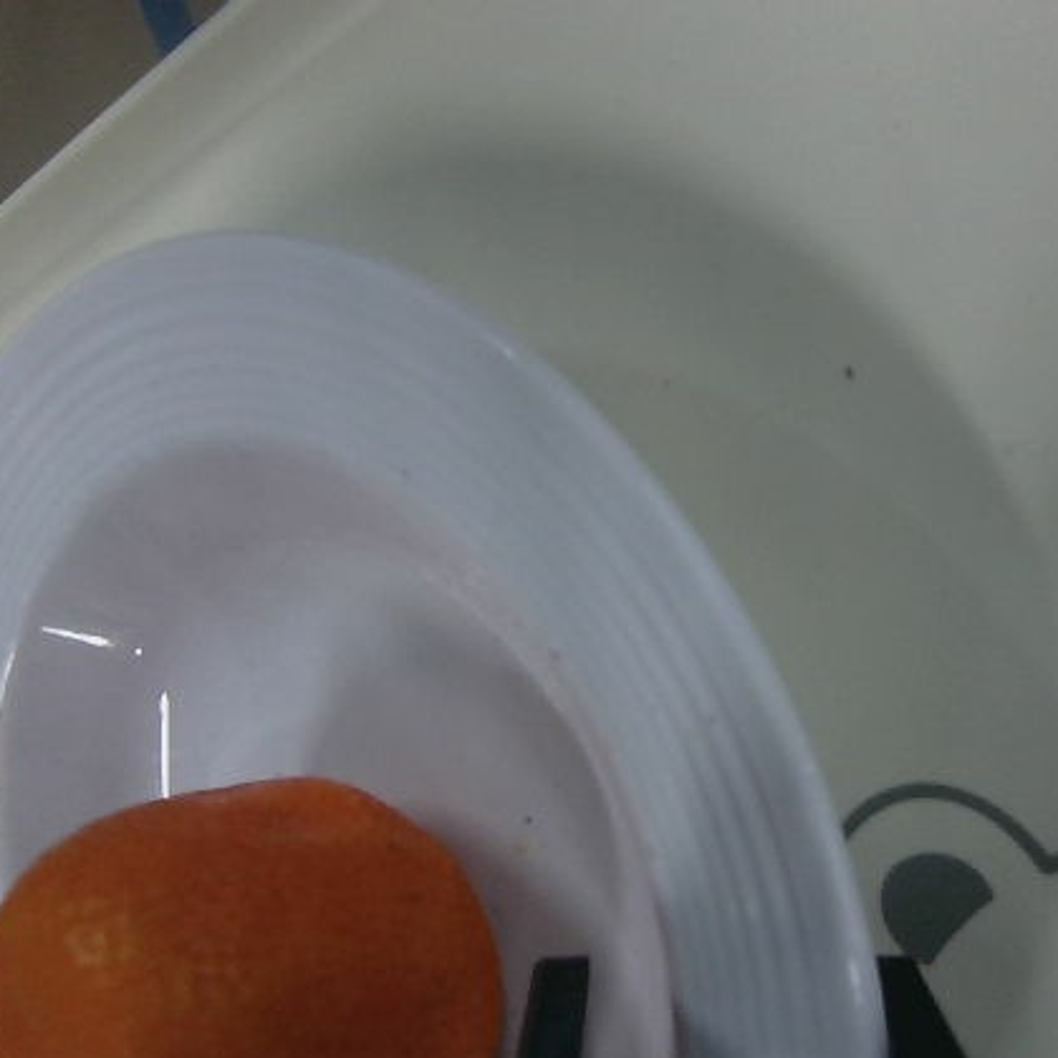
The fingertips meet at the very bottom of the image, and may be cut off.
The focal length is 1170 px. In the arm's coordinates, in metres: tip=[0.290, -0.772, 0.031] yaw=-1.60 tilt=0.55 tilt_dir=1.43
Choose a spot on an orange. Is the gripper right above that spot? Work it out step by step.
Orange: pixel (233, 970)
Going straight down, the gripper lands at: (720, 1028)
Gap right in the image: about -0.049 m
Gap up in the image: about 0.013 m
Image right, in the arm's axes = (cos(yaw), sin(yaw)) = (cos(-1.60), sin(-1.60)) = (-0.029, -1.000)
Image up, in the arm's axes = (-sin(yaw), cos(yaw)) = (1.000, -0.029)
Move = gap right * image right + gap up * image up = -0.049 * (-0.029, -1.000) + 0.013 * (1.000, -0.029) = (0.014, 0.049) m
New position = tip + move = (0.290, -0.772) + (0.014, 0.049) = (0.304, -0.723) m
Length of the move = sqrt(0.014^2 + 0.049^2) = 0.051 m
Lined up (within 0.02 m)? 0.051 >= 0.02, so no
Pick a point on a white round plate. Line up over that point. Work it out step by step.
White round plate: pixel (271, 518)
Going straight down, the gripper lands at: (720, 1028)
Gap right in the image: about -0.076 m
Gap up in the image: about 0.072 m
Image right, in the arm's axes = (cos(yaw), sin(yaw)) = (cos(-1.60), sin(-1.60)) = (-0.029, -1.000)
Image up, in the arm's axes = (-sin(yaw), cos(yaw)) = (1.000, -0.029)
Move = gap right * image right + gap up * image up = -0.076 * (-0.029, -1.000) + 0.072 * (1.000, -0.029) = (0.074, 0.074) m
New position = tip + move = (0.290, -0.772) + (0.074, 0.074) = (0.364, -0.698) m
Length of the move = sqrt(0.074^2 + 0.074^2) = 0.105 m
Lined up to begin with (within 0.02 m)? 0.105 >= 0.02, so no
